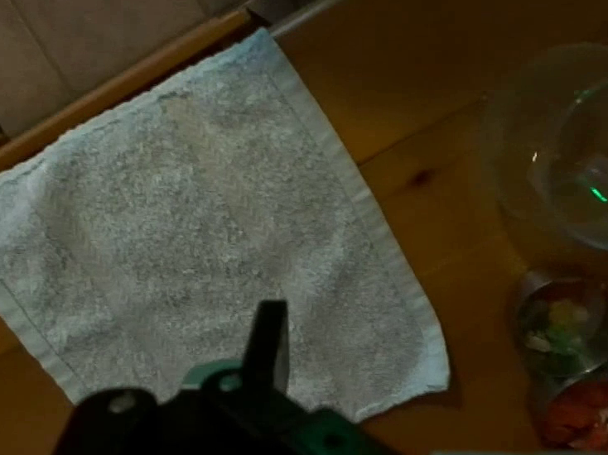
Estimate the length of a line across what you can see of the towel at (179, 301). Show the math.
Actual span: about 23.4 cm
Edges: (46, 372), (374, 198)
Span in the image = sqrt((374 - 46)^2 + (372 - 198)^2) = 371 px
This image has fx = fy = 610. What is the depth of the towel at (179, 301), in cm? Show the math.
Depth = focal length * actual span / span in the image = 610 * 23.4 / 371 = 38.5 cm
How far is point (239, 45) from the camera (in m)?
0.330
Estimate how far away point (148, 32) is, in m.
1.223
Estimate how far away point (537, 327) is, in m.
0.374
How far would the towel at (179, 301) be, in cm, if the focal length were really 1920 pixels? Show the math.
Depth = focal length * actual span / span in the image = 1920 * 23.4 / 371 = 121.1 cm
